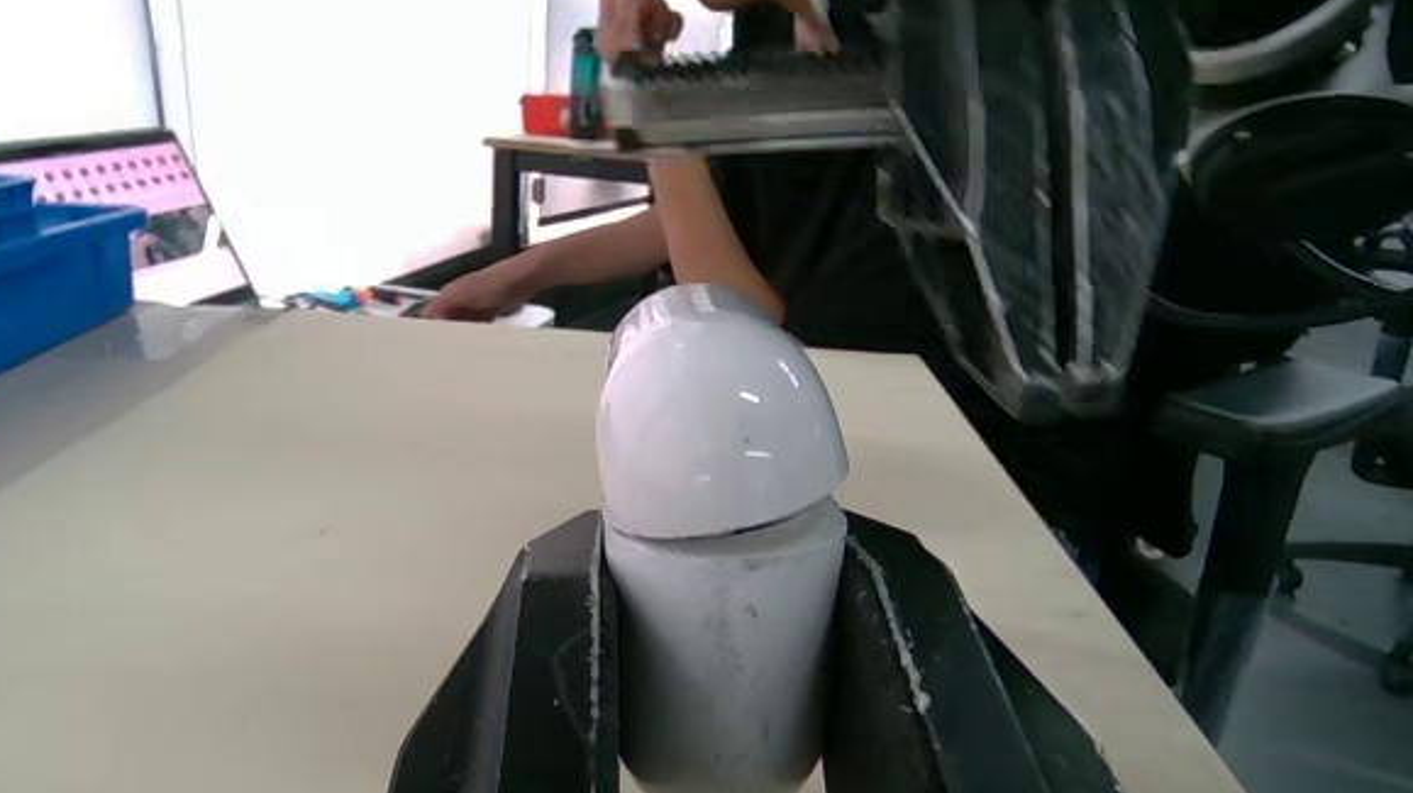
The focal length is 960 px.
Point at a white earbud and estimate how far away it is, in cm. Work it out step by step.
Position in the image: (721, 442)
Edges: (606, 553), (840, 553)
Size in pixels = 840 - 606 = 234 px
Physical size ≈ 1.9 cm
Distance = focal length · physical size / size in pixels = 960 · 1.9 / 234 = 7.8 cm
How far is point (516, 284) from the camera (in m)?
0.904
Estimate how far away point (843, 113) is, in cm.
11.7
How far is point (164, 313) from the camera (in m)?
0.589
